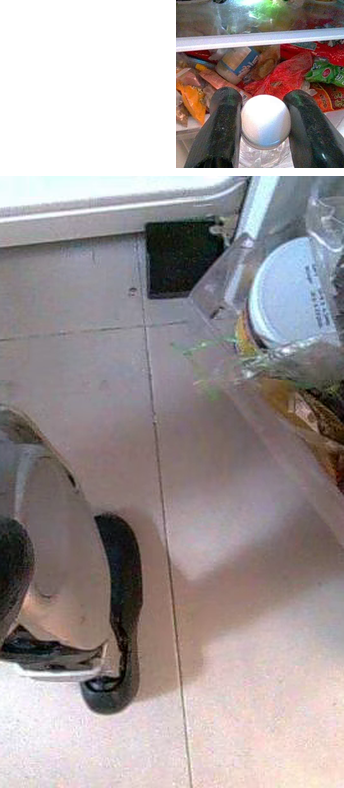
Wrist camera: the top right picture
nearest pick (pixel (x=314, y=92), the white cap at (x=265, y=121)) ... white cap at (x=265, y=121)
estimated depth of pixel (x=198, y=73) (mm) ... 446
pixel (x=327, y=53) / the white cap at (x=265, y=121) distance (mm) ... 416
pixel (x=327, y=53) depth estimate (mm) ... 450
